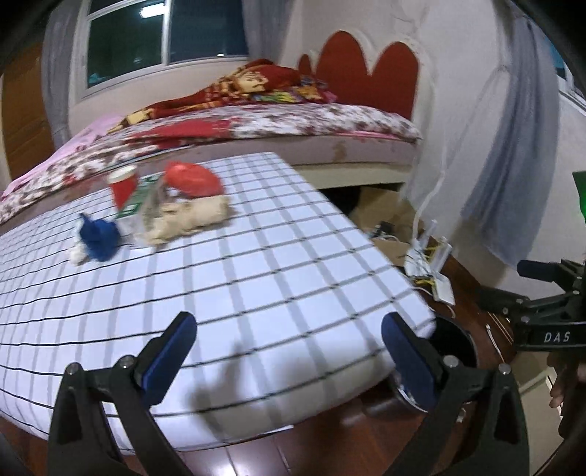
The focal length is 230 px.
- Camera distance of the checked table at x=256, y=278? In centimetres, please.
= 22.0
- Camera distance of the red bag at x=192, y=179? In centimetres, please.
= 31.3
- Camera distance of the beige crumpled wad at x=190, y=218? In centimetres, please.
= 26.1
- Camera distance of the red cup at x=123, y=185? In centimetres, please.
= 26.9
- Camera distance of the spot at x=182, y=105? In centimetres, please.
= 114.2
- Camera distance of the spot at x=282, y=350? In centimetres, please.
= 16.2
